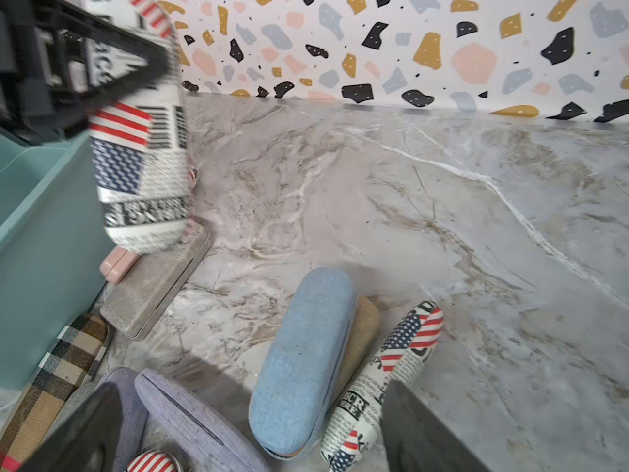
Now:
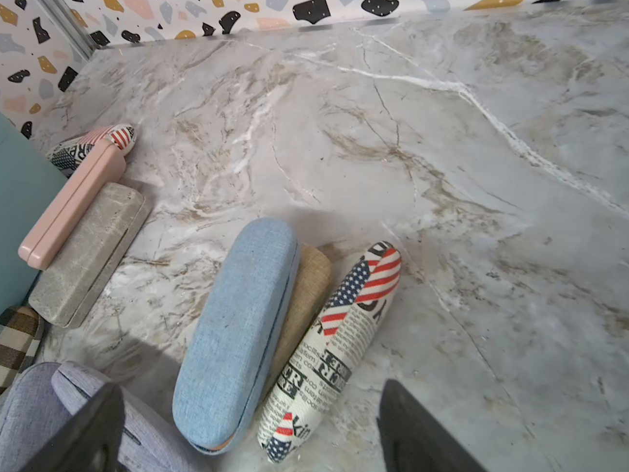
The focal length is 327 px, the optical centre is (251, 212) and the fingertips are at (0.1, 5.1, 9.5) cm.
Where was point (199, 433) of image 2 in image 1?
[278, 440]
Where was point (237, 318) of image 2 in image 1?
[309, 348]
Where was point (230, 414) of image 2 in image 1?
[306, 426]
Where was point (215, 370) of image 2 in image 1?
[292, 389]
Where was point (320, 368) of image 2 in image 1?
[380, 397]
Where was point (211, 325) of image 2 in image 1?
[284, 351]
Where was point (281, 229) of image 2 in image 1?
[344, 279]
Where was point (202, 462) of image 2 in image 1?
[272, 467]
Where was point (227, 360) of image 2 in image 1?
[302, 381]
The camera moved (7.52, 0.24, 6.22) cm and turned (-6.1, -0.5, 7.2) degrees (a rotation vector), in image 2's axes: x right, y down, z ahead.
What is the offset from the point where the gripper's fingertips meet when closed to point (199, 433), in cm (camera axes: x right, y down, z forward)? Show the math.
Match in image 1: (278, 440)
Lens distortion: small
With the camera's turn undone = (278, 440) rotated by (6.1, 0.5, -7.2) degrees = (304, 387)
Disparity in x = 304 - 199 = 105 px
Pixels from centre = 304 - 251 = 53 px
Depth = (focal length * move right - pixels from centre * move ahead) / disparity = (327 * 7.52 - 53 * 6.22) / 105 = (2459.04 - 329.66) / 105 = 2129.38 / 105 = 20.3 cm
Right of the camera ≈ -3.2 cm
Down from the camera ≈ 12.8 cm
Offset = (right, down, depth) - fingertips = (-3.2, 12.8, 20.3) - (0.1, 5.1, 9.5) = (-3.3, 7.7, 10.8) cm
Between the fingers? no
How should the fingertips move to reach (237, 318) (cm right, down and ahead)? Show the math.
Match in image 1: (309, 348)
Lens distortion: small
With the camera's turn undone = (309, 348) rotated by (6.1, 0.5, -7.2) degrees = (324, 301)
Disparity in x = 324 - 237 = 87 px
Pixels from centre = 324 - 251 = 73 px
Depth = (focal length * move right - pixels from centre * move ahead) / disparity = (327 * 7.52 - 73 * 6.22) / 87 = (2459.04 - 454.06) / 87 = 2004.98 / 87 = 23.0 cm
Right of the camera ≈ -1.0 cm
Down from the camera ≈ 7.0 cm
Offset = (right, down, depth) - fingertips = (-1.0, 7.0, 23.0) - (0.1, 5.1, 9.5) = (-1.1, 1.9, 13.5) cm
Between the fingers? no
